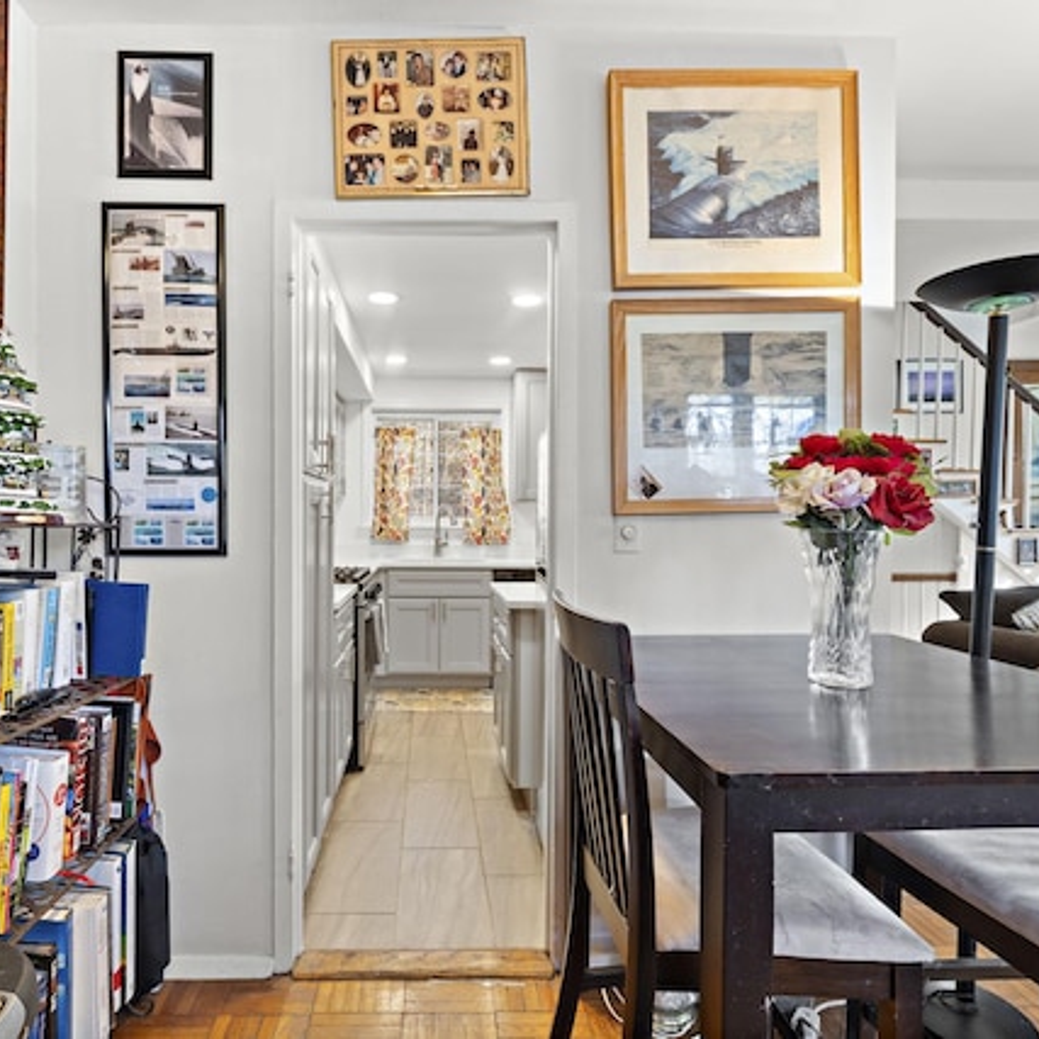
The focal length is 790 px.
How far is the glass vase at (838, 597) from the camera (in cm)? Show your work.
Edge pixels: (843, 529), (837, 689)
Real span ≈ 29.7 cm
Apparent span = √((843 - 837)² + (689 - 529)²) = 160 px
Depth = focal length × real span / apparent span = 790 × 29.7 / 160 = 146.6 cm
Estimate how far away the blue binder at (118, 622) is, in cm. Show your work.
Edge pixels: (118, 580), (115, 678)
Real span ≈ 22.6 cm
Apparent span = √((118 - 115)² + (678 - 580)²) = 98 px
Depth = focal length × real span / apparent span = 790 × 22.6 / 98 = 182.2 cm
